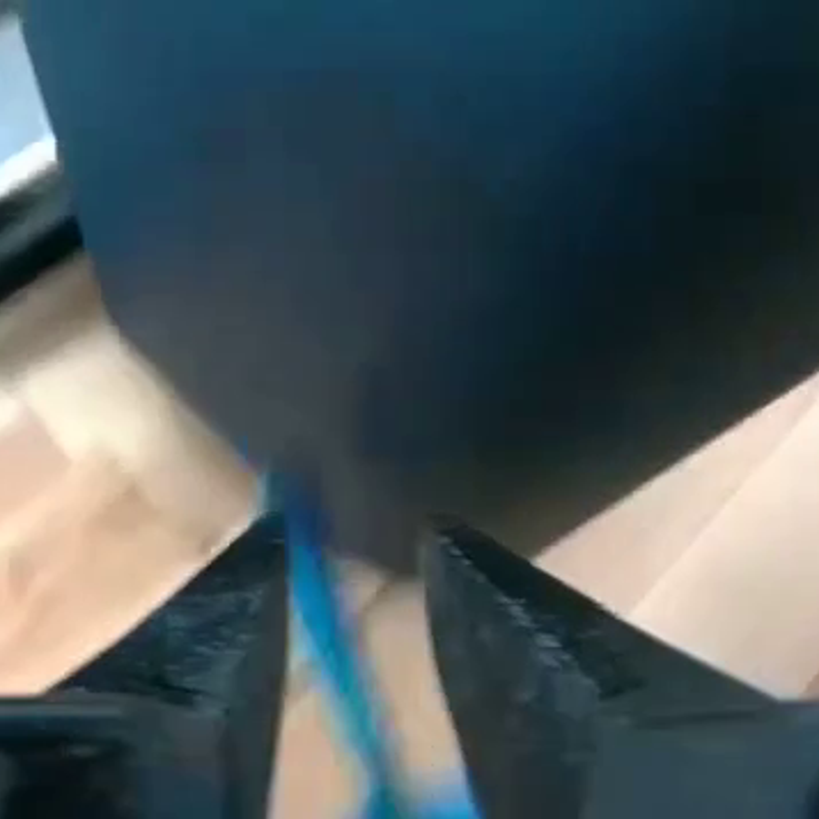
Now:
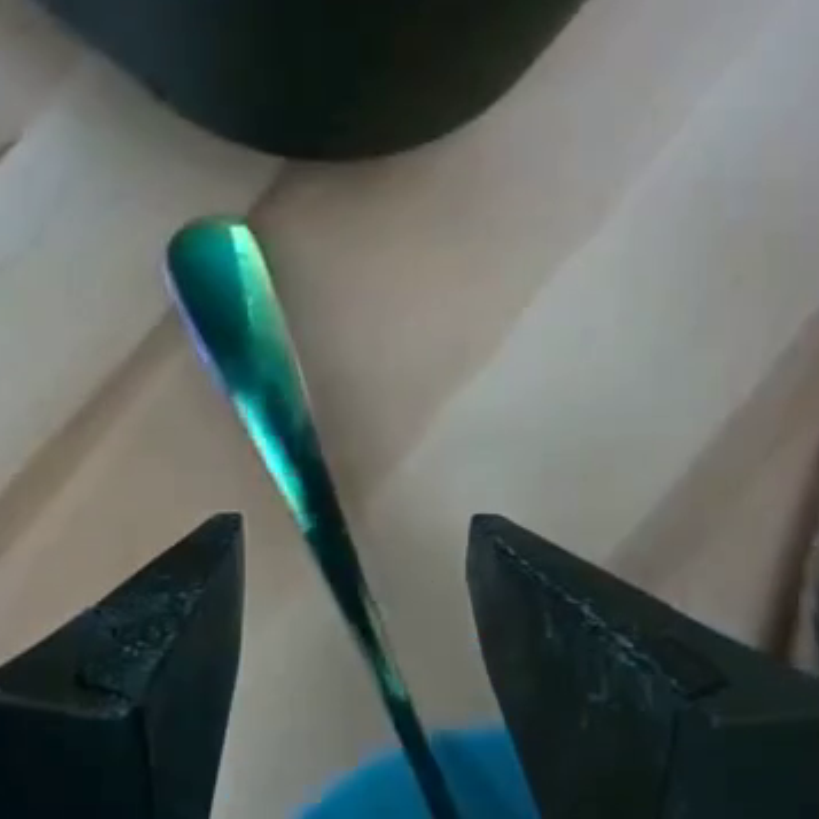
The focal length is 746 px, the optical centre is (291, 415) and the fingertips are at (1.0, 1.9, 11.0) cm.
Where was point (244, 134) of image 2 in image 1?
[365, 551]
